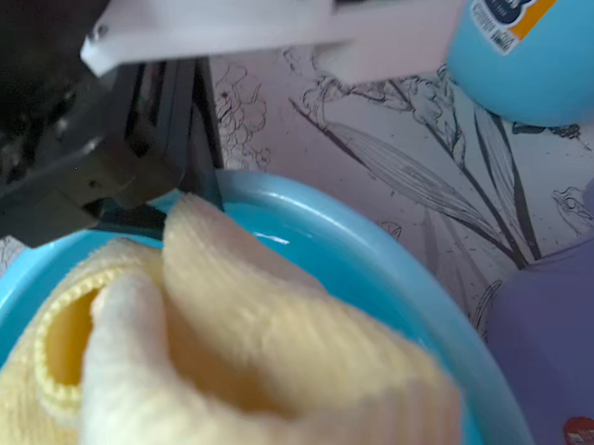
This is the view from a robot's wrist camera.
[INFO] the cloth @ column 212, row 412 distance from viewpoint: 2.0 inches.
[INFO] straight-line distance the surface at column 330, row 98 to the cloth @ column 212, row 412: 16.7 inches.
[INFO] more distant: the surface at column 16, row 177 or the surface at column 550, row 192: The surface at column 550, row 192.
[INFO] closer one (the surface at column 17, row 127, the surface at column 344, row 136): The surface at column 17, row 127.
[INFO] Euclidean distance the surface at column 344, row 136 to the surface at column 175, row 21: 13.8 inches.
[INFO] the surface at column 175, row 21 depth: 3.7 inches.
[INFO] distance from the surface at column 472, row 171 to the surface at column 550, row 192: 2.6 inches.
